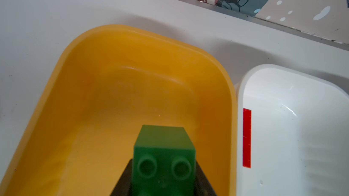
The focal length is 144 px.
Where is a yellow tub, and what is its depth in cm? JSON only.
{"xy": [63, 72], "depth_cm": 12.1}
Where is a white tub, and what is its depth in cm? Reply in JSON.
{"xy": [289, 80], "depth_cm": 17.5}
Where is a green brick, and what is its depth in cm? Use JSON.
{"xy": [164, 147], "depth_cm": 7.1}
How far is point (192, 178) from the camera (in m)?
0.071
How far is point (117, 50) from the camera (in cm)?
16.1
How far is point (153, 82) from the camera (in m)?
0.192
